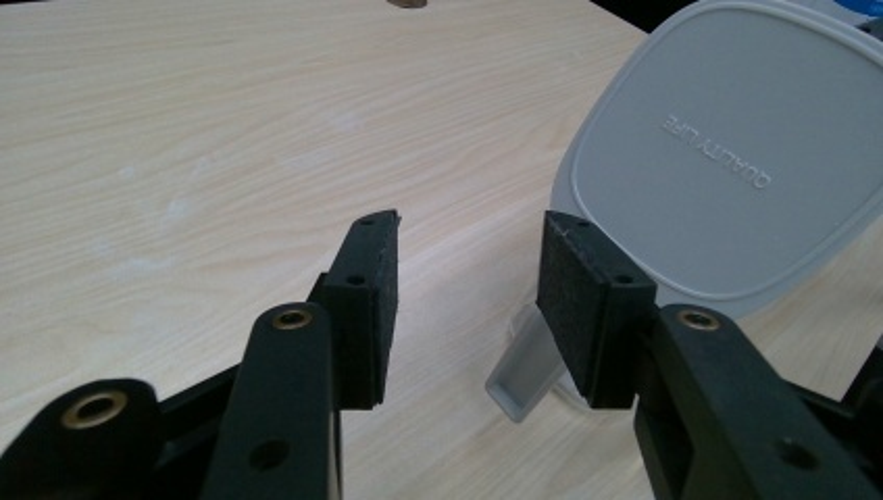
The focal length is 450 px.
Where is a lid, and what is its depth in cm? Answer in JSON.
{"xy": [721, 171], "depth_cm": 14.4}
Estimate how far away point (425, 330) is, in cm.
24.0
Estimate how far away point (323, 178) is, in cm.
30.1
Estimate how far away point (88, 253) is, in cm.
23.7
